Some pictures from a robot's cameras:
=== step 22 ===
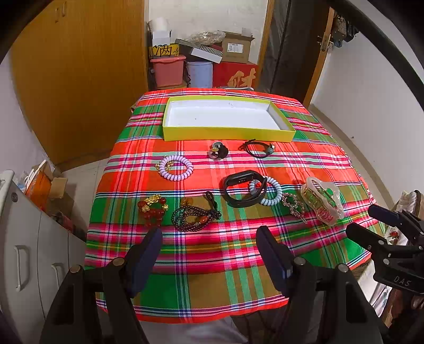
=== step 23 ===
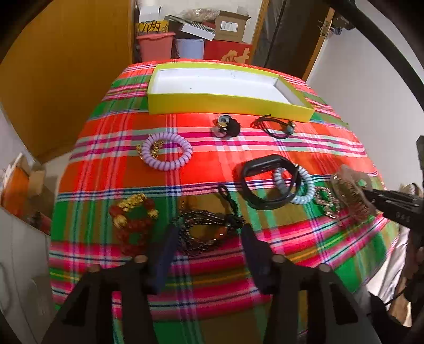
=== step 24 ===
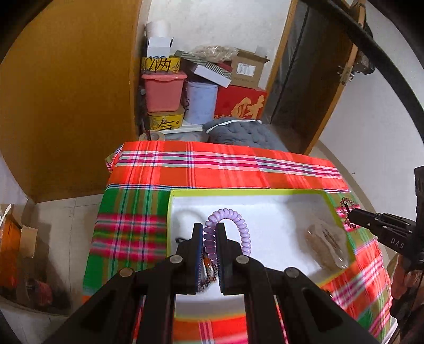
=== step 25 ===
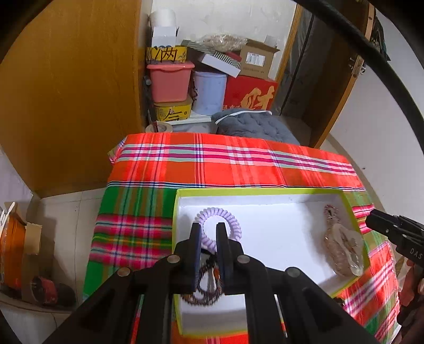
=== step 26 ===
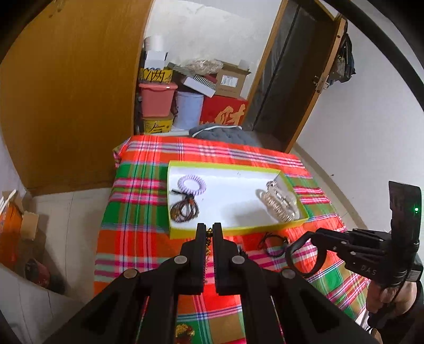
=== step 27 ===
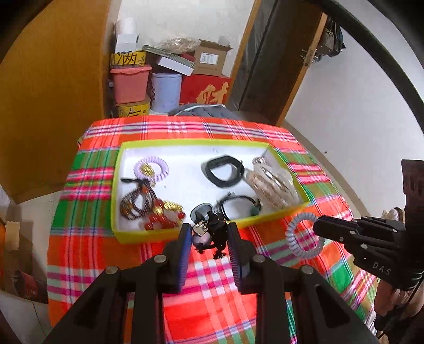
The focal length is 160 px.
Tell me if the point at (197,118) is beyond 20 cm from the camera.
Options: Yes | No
Yes
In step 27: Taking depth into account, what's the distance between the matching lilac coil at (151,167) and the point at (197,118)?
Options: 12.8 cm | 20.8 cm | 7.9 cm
20.8 cm
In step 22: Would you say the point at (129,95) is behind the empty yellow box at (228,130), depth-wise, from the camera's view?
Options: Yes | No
Yes
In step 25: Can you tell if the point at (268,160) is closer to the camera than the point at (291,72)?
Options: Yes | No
Yes
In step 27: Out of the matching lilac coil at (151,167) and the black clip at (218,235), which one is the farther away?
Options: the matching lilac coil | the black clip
the matching lilac coil
